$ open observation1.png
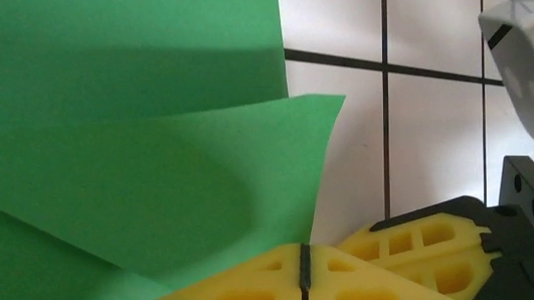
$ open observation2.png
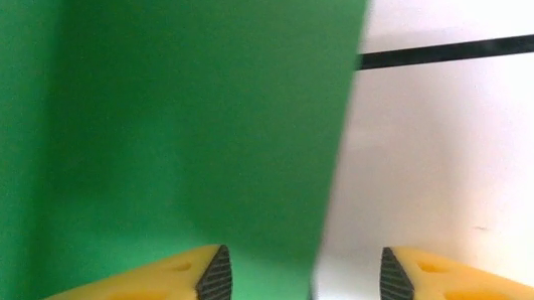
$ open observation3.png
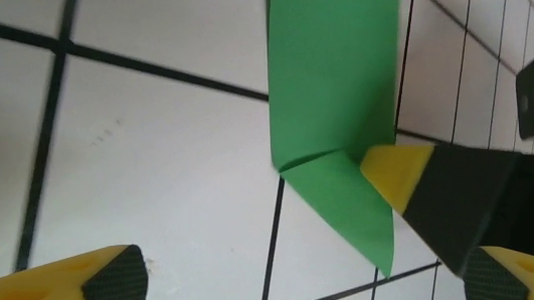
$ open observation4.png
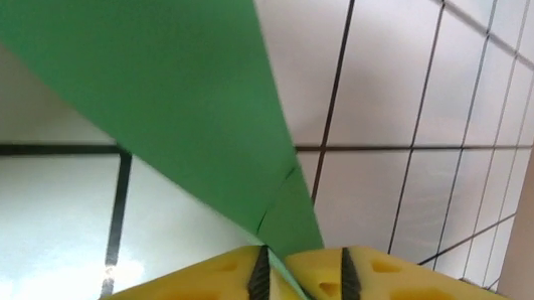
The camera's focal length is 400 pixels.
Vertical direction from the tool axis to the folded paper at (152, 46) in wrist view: up
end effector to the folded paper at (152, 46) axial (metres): 0.05
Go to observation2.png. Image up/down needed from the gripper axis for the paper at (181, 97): up
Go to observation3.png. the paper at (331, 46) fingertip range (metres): 0.13
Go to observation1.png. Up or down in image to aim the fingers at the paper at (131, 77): up
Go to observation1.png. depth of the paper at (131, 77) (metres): 0.10
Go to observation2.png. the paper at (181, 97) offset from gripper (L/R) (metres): left by 0.03
